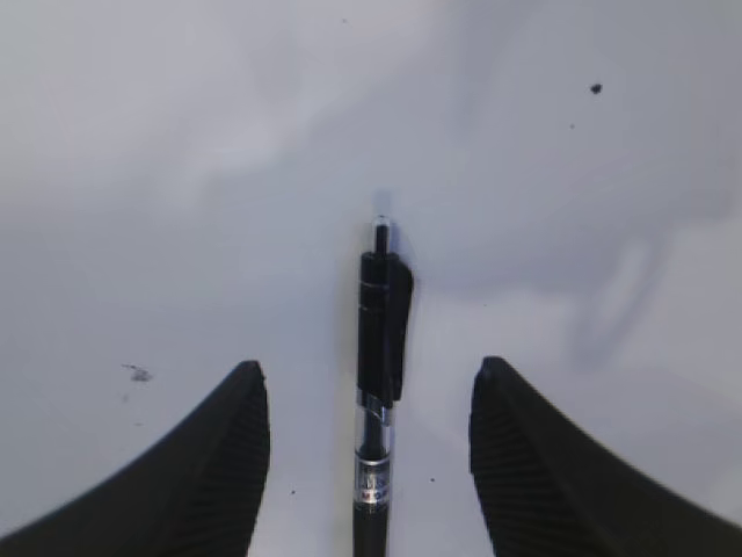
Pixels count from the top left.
The distance from the fingertips to the pen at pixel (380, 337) is 4.8 cm.
